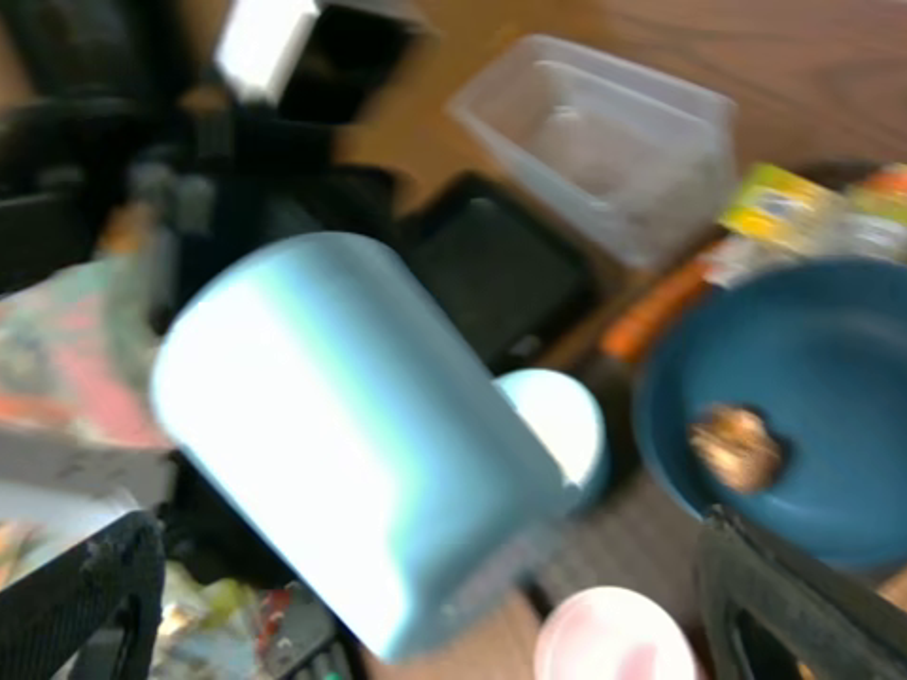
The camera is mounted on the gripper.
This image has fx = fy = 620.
Prompt: How far must the arm move sideways so the gripper is aligned with the dark blue bowl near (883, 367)?
Response: 0.282 metres to the right to line up with the dark blue bowl.

Prompt: From the tips of the fingers, how far forward along the approach axis is the dark blue bowl?
Response: 0.272 metres forward.

